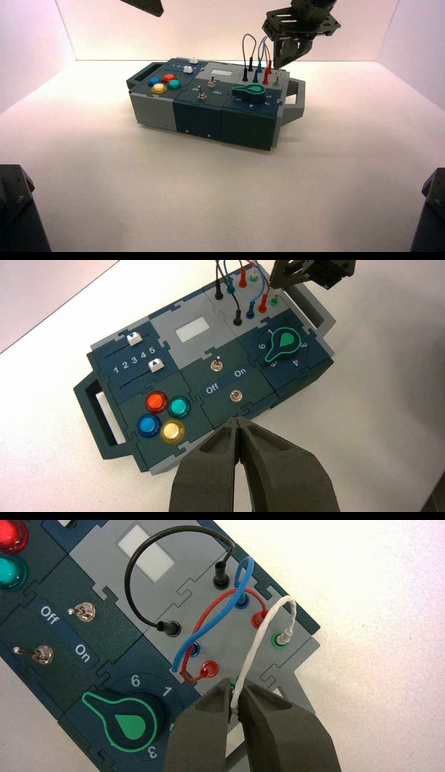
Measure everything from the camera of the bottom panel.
Comparing the point at (x=306, y=647) and the point at (x=380, y=533), the smaller distance from the camera belongs to the point at (x=306, y=647).
Comparing the point at (x=303, y=727) and the green socket at (x=282, y=639), the smaller distance from the camera belongs to the point at (x=303, y=727).
Comparing the green knob at (x=128, y=722) and the point at (x=34, y=647), the smaller distance from the camera belongs to the green knob at (x=128, y=722).
